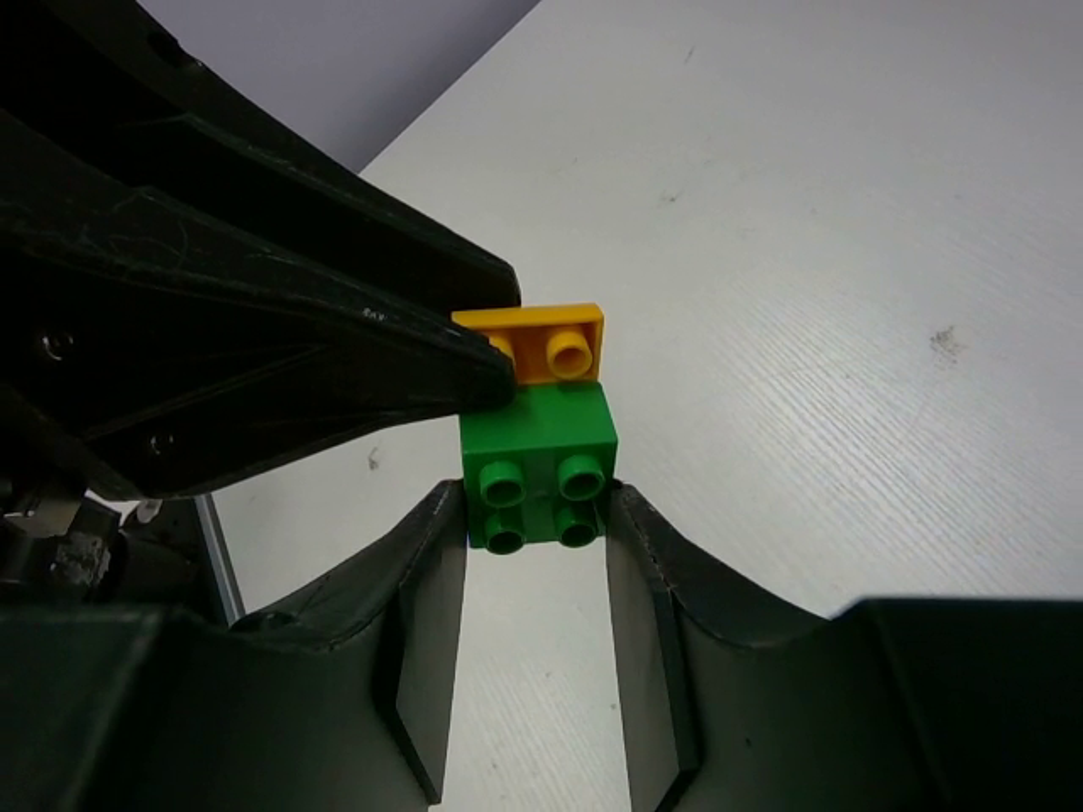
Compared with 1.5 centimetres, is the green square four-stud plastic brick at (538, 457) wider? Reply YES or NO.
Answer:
YES
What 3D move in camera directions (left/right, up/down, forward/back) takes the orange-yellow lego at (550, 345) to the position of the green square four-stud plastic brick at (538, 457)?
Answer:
0.2 centimetres to the left; 2.3 centimetres down; 0.5 centimetres back
